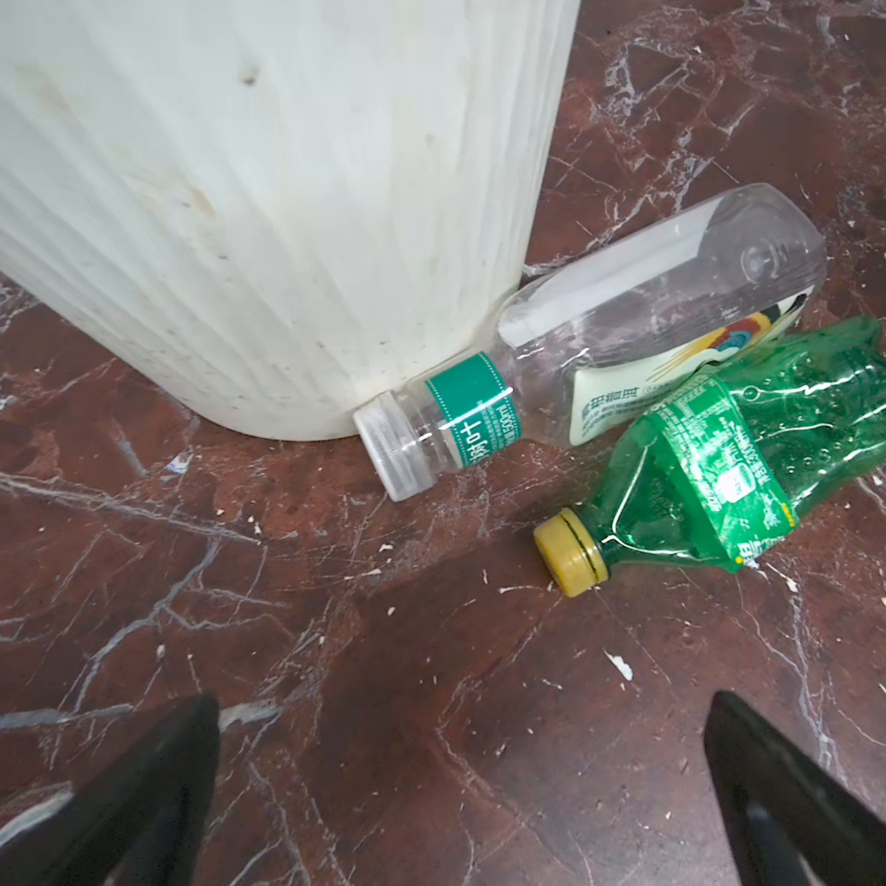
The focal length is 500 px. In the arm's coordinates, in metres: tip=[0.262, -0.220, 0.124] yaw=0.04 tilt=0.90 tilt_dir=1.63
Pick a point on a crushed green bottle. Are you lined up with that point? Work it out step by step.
Crushed green bottle: at (770, 429)
Spot straight below the gripper: (465, 707)
Gap right in the image ~ 0.124 m
Gap up in the image ~ 0.092 m
Image right, in the arm's axes = (cos(yaw), sin(yaw)) = (cos(0.04), sin(0.04)) = (0.999, 0.040)
Image up, in the arm's axes = (-sin(yaw), cos(yaw)) = (-0.040, 0.999)
Move = gap right * image right + gap up * image up = 0.124 * (0.999, 0.040) + 0.092 * (-0.040, 0.999) = (0.120, 0.097) m
New position = tip + move = (0.262, -0.220) + (0.120, 0.097) = (0.382, -0.123) m
Distance to move = sqrt(0.120**2 + 0.097**2) = 0.154 m
Lined up (within 0.02 m)? 0.154 >= 0.02, so no
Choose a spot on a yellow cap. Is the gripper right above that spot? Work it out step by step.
Yellow cap: at (568, 548)
Spot straight below the gripper: (465, 707)
Gap right in the image ~ 0.041 m
Gap up in the image ~ 0.051 m
Image right, in the arm's axes = (cos(yaw), sin(yaw)) = (cos(0.04), sin(0.04)) = (0.999, 0.040)
Image up, in the arm's axes = (-sin(yaw), cos(yaw)) = (-0.040, 0.999)
Move = gap right * image right + gap up * image up = 0.041 * (0.999, 0.040) + 0.051 * (-0.040, 0.999) = (0.039, 0.053) m
New position = tip + move = (0.262, -0.220) + (0.039, 0.053) = (0.301, -0.167) m
Distance to move = sqrt(0.039**2 + 0.053**2) = 0.066 m
Lined up (within 0.02 m)? 0.066 >= 0.02, so no
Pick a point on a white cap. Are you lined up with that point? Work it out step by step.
White cap: at (401, 463)
Spot straight below the gripper: (465, 707)
Gap right in the image ~ -0.022 m
Gap up in the image ~ 0.080 m
Image right, in the arm's axes = (cos(yaw), sin(yaw)) = (cos(0.04), sin(0.04)) = (0.999, 0.040)
Image up, in the arm's axes = (-sin(yaw), cos(yaw)) = (-0.040, 0.999)
Move = gap right * image right + gap up * image up = -0.022 * (0.999, 0.040) + 0.080 * (-0.040, 0.999) = (-0.025, 0.079) m
New position = tip + move = (0.262, -0.220) + (-0.025, 0.079) = (0.237, -0.141) m
Distance to move = sqrt((-0.025)**2 + 0.079**2) = 0.083 m
Lined up (within 0.02 m)? 0.083 >= 0.02, so no
